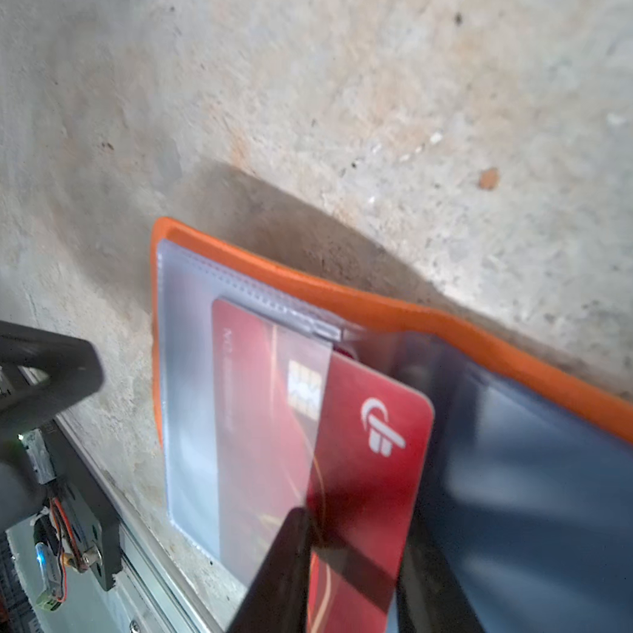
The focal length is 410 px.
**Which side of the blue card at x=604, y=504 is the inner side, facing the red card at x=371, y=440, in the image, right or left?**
left

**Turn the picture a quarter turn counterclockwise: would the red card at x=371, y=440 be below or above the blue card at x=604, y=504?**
below

